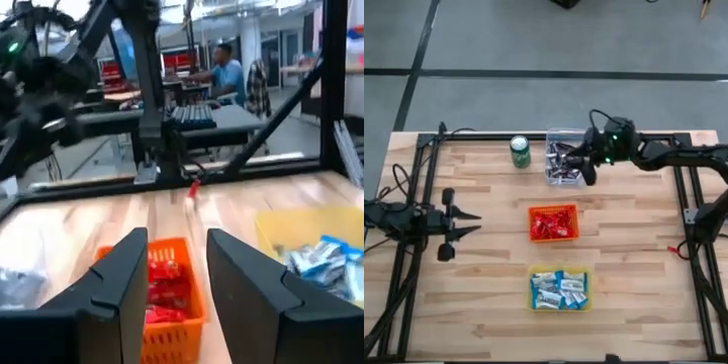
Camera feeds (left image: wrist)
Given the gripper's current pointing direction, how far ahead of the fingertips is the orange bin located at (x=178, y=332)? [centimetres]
12.0 cm more.

